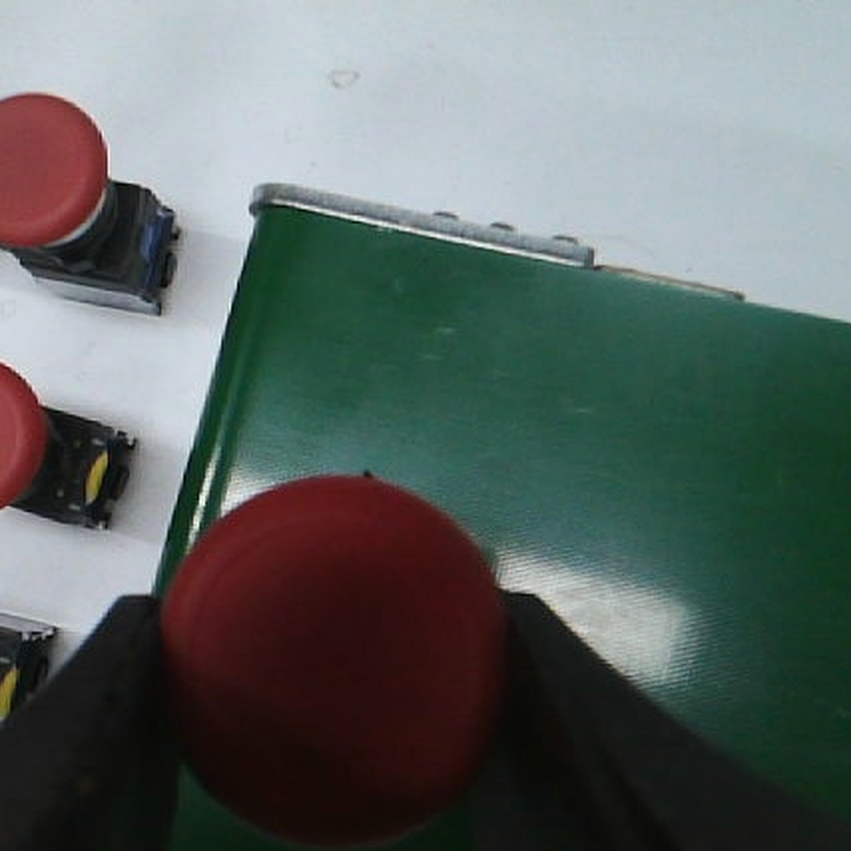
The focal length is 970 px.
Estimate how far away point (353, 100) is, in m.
0.306
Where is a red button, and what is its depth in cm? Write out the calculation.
Location: (28, 164)
Edge pixels: (28, 94), (28, 246)
Size in pixels = 246 − 94 = 152 px
Real size ≈ 3.7 cm
Depth = focal length × real size / size in pixels = 970 × 3.7 / 152 = 23.6 cm
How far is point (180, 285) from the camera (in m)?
0.302
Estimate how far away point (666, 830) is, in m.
0.070
